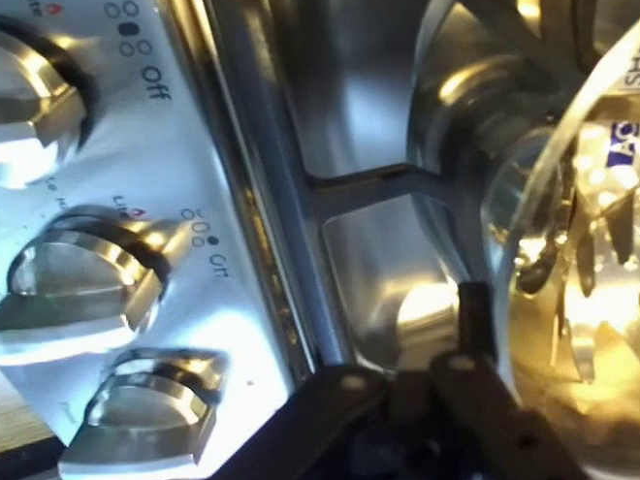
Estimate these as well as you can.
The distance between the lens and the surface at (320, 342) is 29.5 cm.
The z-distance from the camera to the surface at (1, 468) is 155.6 cm.
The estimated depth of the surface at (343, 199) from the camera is 25.0 cm.
